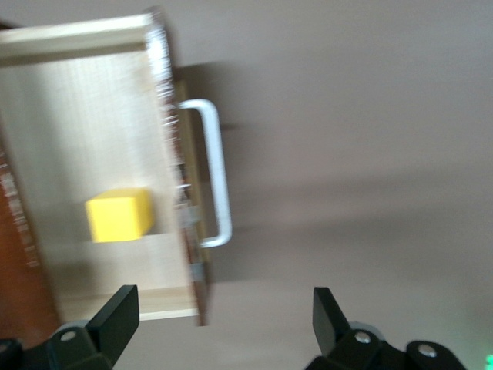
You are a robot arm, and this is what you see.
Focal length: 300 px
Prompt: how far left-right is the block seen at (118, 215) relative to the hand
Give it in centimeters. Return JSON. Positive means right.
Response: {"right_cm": -12.6}

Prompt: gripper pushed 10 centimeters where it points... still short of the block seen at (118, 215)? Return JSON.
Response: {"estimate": true}

